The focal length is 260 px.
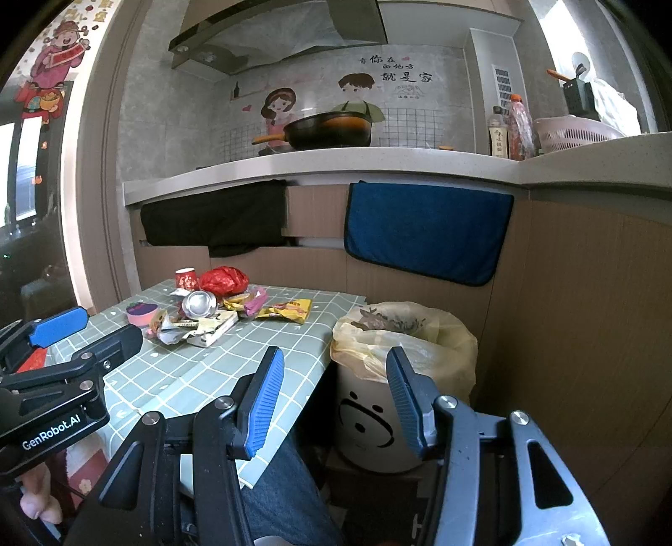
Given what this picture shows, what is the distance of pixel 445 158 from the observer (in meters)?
0.451

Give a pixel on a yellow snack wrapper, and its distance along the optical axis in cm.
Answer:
(288, 311), 48.8 cm

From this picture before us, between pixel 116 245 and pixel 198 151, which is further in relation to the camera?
pixel 198 151

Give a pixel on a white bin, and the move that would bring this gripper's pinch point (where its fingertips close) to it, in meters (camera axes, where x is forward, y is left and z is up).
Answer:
(374, 424), offset (0.224, -0.061, -0.179)

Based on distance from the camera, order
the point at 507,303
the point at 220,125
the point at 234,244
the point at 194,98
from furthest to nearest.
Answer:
the point at 220,125, the point at 194,98, the point at 234,244, the point at 507,303

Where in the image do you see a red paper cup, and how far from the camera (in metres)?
[186, 279], 0.526 metres

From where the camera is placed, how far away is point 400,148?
47.1cm

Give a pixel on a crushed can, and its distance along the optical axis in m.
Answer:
(200, 303), 0.416 m

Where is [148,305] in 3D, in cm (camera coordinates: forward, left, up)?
(46.5, 41.2, -4.6)

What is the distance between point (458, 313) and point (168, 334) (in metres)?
0.613

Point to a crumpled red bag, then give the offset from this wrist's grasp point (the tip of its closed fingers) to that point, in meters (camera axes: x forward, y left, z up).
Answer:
(223, 279), offset (0.377, 0.233, 0.046)

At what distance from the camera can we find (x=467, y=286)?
21.49 inches

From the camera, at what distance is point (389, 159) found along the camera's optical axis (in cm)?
48.6

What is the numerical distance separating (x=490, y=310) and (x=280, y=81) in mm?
1338

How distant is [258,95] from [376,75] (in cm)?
60.7

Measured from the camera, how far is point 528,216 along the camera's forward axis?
414 mm

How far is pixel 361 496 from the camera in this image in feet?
1.482

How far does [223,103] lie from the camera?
3.574 ft

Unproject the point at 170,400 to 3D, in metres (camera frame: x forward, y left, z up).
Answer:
(0.260, 0.211, -0.149)

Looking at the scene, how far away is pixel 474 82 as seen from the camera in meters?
0.696

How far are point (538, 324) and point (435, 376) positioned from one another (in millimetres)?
258

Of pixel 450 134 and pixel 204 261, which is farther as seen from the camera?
pixel 450 134
